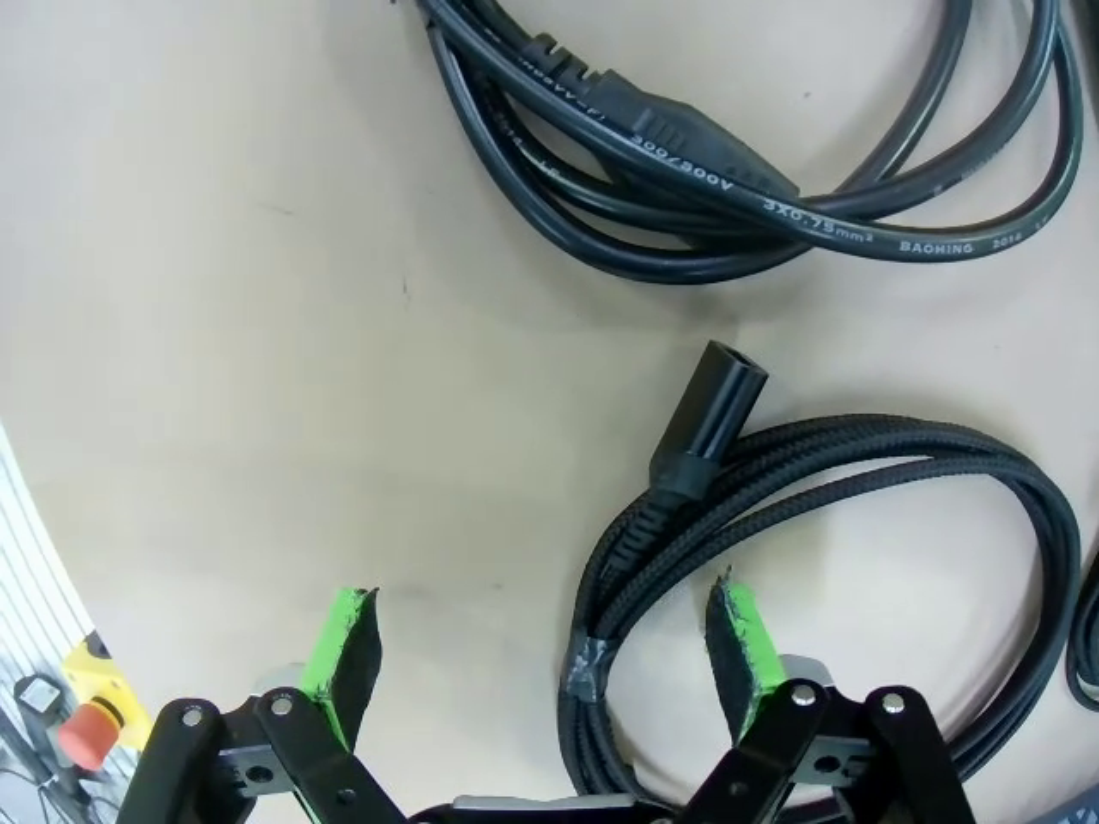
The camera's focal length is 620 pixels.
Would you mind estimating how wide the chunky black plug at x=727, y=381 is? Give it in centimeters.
1.3
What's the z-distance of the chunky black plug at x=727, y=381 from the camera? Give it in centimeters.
12.1
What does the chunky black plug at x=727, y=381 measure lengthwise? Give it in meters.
0.032
